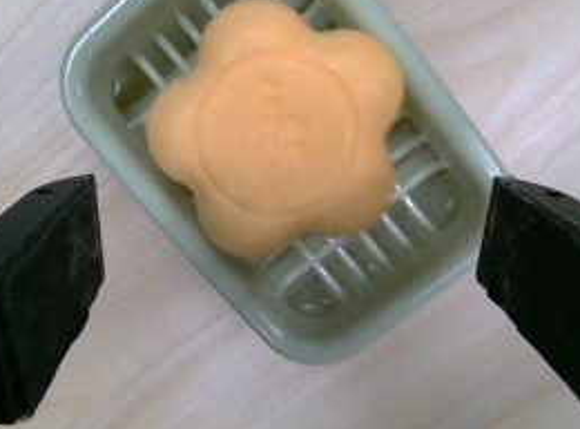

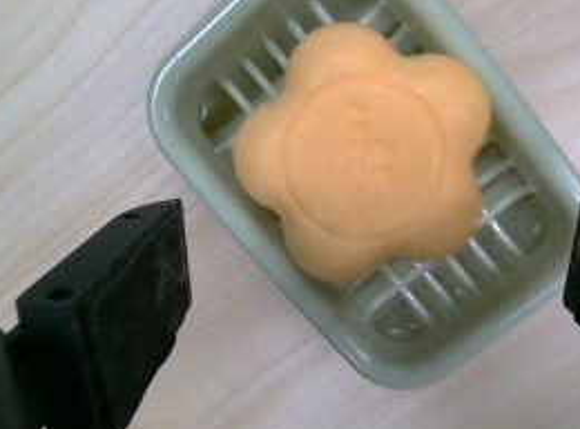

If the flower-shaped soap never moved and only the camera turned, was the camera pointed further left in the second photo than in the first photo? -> yes
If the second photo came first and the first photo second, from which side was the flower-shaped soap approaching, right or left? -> right
